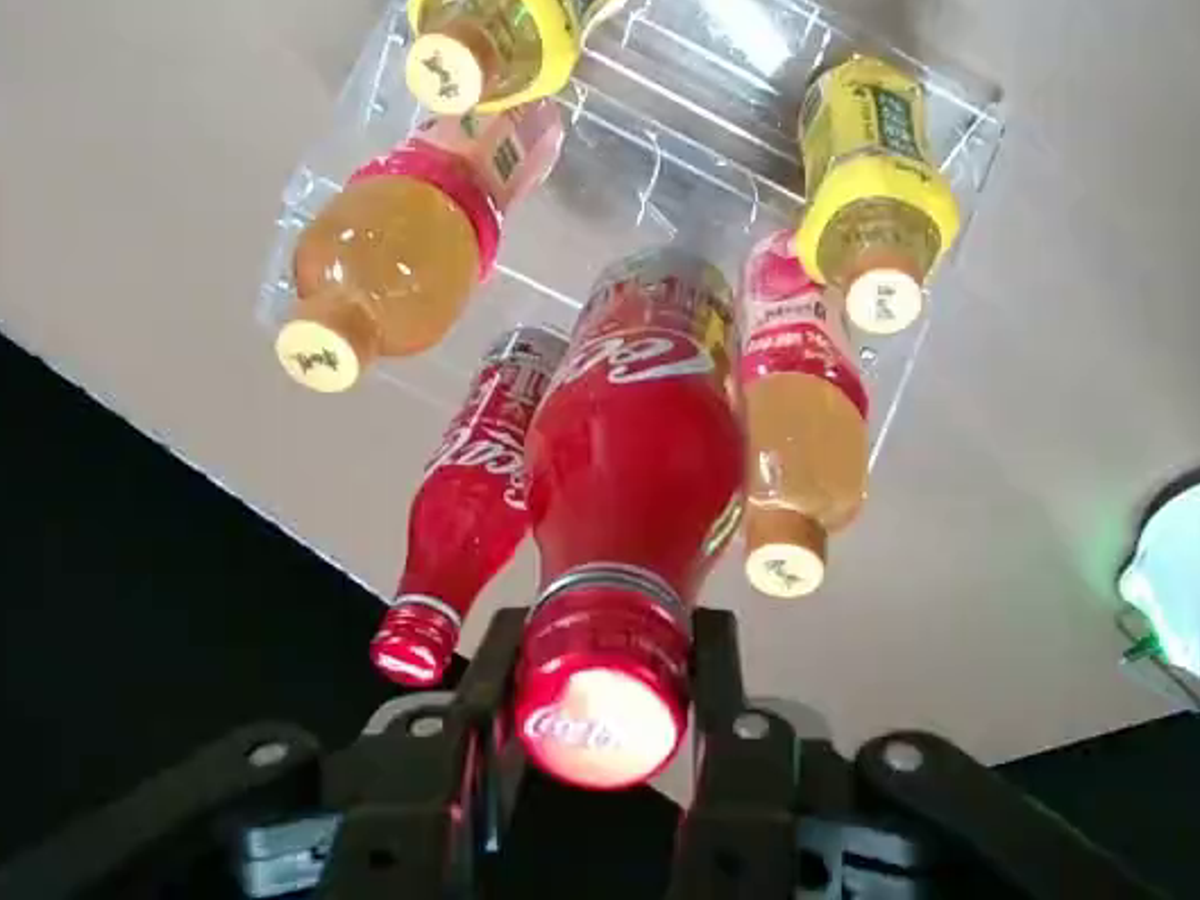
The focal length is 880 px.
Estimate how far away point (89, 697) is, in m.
0.671
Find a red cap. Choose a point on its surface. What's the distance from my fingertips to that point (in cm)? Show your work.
Where the fingertips would meet: at (617, 654), depth ≈ 15.6 cm
Red cap: at (602, 706), depth ≈ 12.3 cm
Forward = object depth − fingertip depth = 12.3 − 15.6 = -3.3 cm
Right of the fingertips ≈ 0.0 cm
Down from the fingertips ≈ -0.3 cm
Total distance = √(forward² + right² + down²) = √((-3.3)² + 0.0² + (-0.3)²) = 3.3 cm
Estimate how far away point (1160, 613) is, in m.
0.636
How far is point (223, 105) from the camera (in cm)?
57.2
